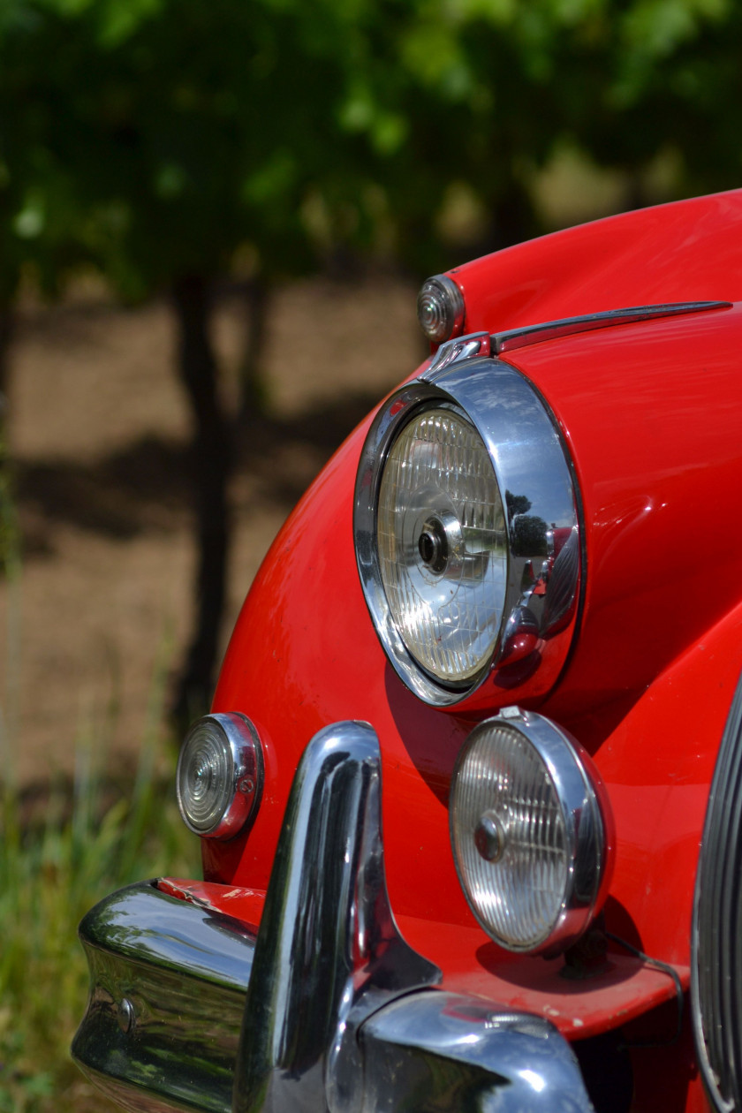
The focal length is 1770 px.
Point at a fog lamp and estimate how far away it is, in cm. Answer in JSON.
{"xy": [530, 833], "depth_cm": 103.5}
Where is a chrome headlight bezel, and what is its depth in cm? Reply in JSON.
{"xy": [514, 474], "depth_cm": 107.5}
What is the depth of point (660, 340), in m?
1.15
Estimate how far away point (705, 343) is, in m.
1.15
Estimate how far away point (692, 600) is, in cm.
111.6
